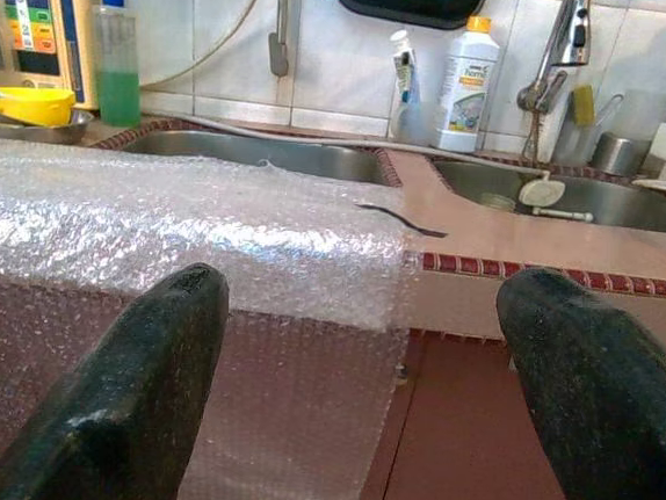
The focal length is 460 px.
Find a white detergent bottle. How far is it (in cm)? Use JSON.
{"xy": [475, 51], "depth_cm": 79.5}
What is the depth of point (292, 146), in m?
0.86
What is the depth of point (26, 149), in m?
0.51
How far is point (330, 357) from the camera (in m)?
0.42
